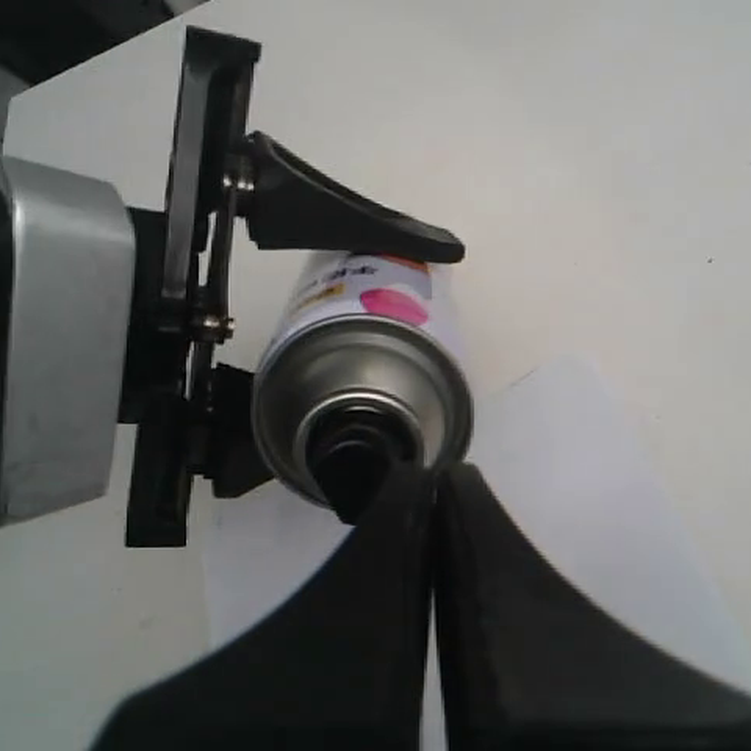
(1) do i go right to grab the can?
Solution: No
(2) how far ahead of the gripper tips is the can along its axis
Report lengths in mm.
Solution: Around 71 millimeters
